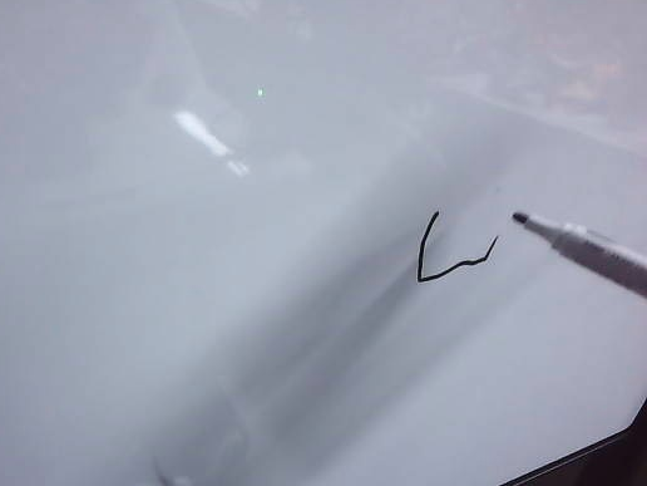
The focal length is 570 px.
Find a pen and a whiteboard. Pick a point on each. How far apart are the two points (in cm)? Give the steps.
Pen: at (584, 246), depth ≈ 23.8 cm
Whiteboard: at (141, 206), depth ≈ 22.1 cm
Offset in the image plane ≈ 18.2 cm
Depth offset = 23.8 - 22.1 = 1.7 cm
Total distance = √(offset in the image plane² + depth offset²) = √(18.2² + 1.7²) = 18.3 cm
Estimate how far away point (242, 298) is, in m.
0.265
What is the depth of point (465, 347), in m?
0.360
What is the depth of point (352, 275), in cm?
28.6
